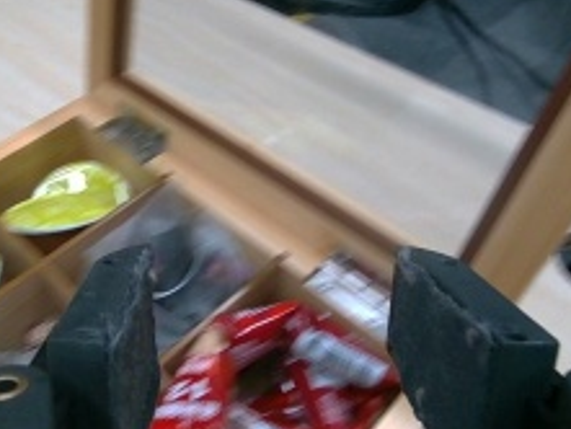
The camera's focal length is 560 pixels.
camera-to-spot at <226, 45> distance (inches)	18.5
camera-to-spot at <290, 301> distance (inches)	8.8
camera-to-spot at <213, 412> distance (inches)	6.5
